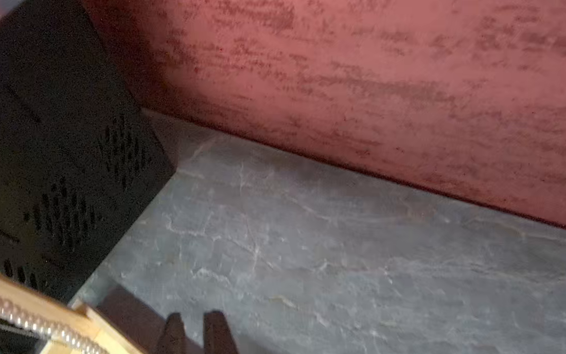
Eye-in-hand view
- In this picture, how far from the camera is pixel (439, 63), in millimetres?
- 292 mm
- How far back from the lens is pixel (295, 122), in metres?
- 0.417 m
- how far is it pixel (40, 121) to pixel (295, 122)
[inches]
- 10.7 in
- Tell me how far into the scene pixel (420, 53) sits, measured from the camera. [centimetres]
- 28.8 cm
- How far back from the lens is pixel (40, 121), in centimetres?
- 24.2 cm
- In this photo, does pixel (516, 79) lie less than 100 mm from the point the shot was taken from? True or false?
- false
